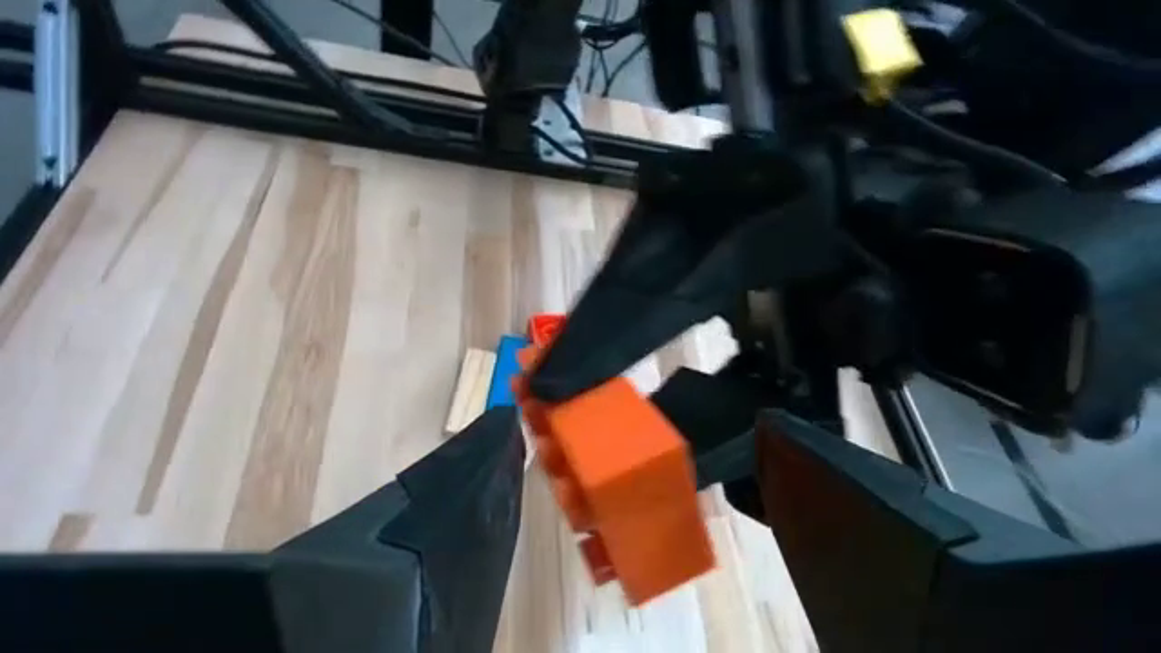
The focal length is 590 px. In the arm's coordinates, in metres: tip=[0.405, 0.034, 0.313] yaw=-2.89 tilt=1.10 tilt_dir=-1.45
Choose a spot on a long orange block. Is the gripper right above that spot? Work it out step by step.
Long orange block: pixel (610, 445)
Spot straight below the gripper: (649, 431)
Error right in the picture ~ -0.007 m
Error up in the picture ~ -0.003 m
Picture right, in the arm's axes = (cos(yaw), sin(yaw)) = (cos(-2.89), sin(-2.89)) = (-0.969, -0.249)
Picture up, in the arm's axes = (-sin(yaw), cos(yaw)) = (0.249, -0.969)
Move = error right * picture right + error up * picture up = -0.007 * (-0.969, -0.249) + (-0.003) * (0.249, -0.969) = (0.006, 0.005) m
Target = tip + move = (0.405, 0.034) + (0.006, 0.005) = (0.411, 0.039) m
Distance to move = sqrt(0.006**2 + 0.005**2) = 0.008 m
Lined up (within 0.02 m)? 0.008 < 0.02, so yes
